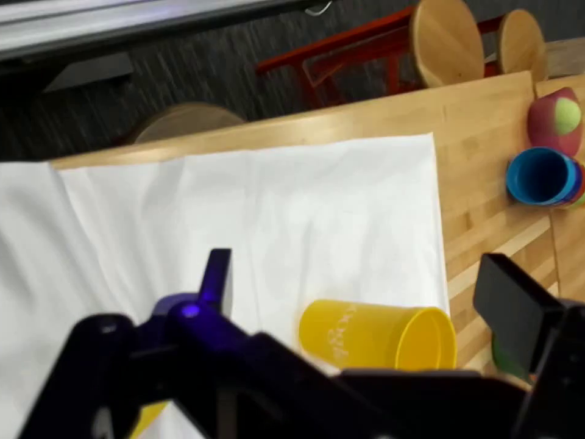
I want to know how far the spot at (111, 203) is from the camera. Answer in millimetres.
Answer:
332 millimetres.
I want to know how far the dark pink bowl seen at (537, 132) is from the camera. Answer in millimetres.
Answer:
801 millimetres.
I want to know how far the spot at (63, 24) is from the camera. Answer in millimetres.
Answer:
281 millimetres.
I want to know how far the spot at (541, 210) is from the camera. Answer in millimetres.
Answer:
837 millimetres.
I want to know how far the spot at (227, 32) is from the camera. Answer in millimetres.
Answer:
1566 millimetres.
